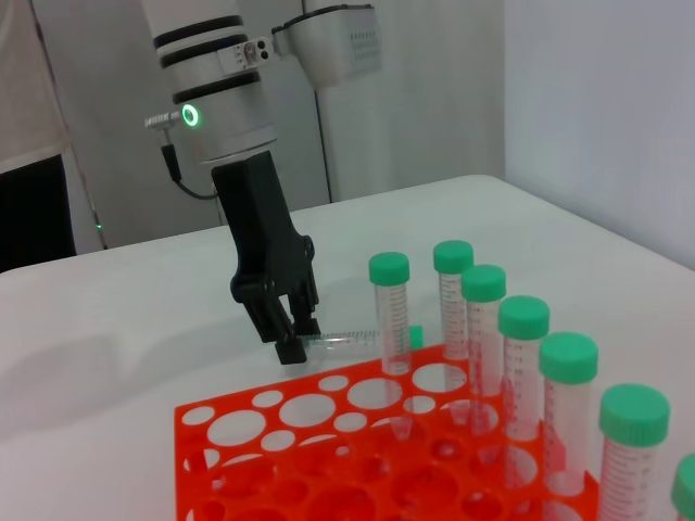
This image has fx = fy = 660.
Give me the depth of the point at <386, 496>. Reply in plain English. I'd estimate 300 mm.
Give the range difference of the point at <91, 76> relative to the point at <317, 396>. Reply in plain English. Around 1477 mm, I think.
Is the gap between the camera and the point at <514, 398> smaller than 600 mm? yes
